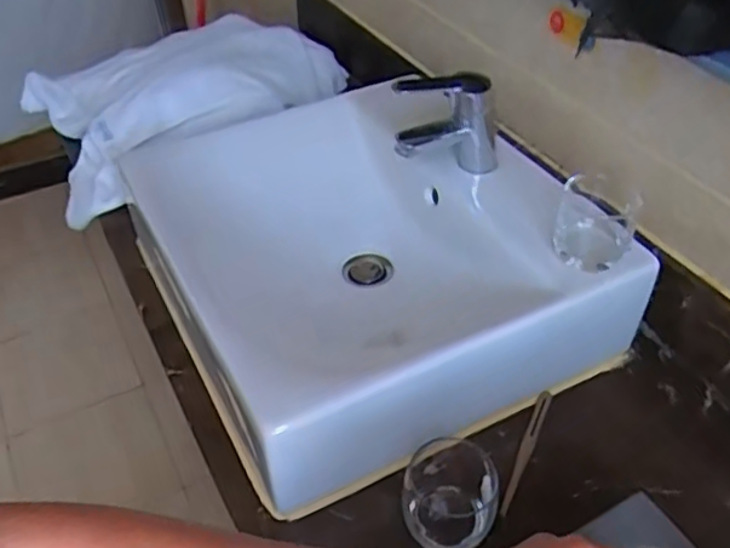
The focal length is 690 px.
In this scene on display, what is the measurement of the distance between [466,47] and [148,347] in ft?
3.393

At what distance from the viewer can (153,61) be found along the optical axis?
106.8 centimetres

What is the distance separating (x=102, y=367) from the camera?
1.630 m

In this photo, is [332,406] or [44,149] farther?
[44,149]

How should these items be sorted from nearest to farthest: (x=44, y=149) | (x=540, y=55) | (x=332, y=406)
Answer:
(x=332, y=406) → (x=540, y=55) → (x=44, y=149)

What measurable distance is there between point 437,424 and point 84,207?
0.600 m

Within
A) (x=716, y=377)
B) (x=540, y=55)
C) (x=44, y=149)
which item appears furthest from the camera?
(x=44, y=149)

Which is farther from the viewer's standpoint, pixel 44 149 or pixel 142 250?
pixel 44 149

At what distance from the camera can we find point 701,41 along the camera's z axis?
1.968 feet

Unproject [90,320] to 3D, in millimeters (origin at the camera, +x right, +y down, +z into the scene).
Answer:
(-684, 116, 1716)

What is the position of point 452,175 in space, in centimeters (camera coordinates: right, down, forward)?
(10.8, -12.3, 85.9)

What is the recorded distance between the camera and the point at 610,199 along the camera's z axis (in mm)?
678

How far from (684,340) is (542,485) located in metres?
0.242

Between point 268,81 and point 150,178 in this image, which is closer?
point 150,178

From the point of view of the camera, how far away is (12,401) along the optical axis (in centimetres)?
159.3

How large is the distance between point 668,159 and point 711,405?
258 millimetres

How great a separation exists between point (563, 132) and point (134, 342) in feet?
3.830

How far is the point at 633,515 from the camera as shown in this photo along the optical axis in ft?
1.566

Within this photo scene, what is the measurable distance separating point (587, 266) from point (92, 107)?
0.807 metres

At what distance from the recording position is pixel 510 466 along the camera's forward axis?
0.662 metres

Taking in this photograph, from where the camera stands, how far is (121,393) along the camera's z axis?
1585 millimetres

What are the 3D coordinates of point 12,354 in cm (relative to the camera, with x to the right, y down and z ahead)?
(-83.9, 19.2, 164.3)

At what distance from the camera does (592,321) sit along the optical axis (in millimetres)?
687
